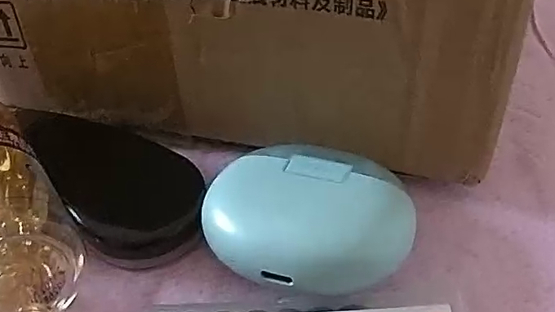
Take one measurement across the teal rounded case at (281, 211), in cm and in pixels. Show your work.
Actual span ≈ 5.6 cm
Opposite edges: (205, 193), (412, 244)
Apparent span = sqrt((412 - 205)^2 + (244 - 193)^2) = 213 px
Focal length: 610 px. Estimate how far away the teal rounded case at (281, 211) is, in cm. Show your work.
Depth = focal length * actual span / apparent span = 610 * 5.6 / 213 = 16.0 cm
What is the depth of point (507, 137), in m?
0.21
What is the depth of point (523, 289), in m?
0.17
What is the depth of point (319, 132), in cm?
18.0
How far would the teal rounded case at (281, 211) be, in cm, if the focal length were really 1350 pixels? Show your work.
Depth = focal length * actual span / apparent span = 1350 * 5.6 / 213 = 35.5 cm
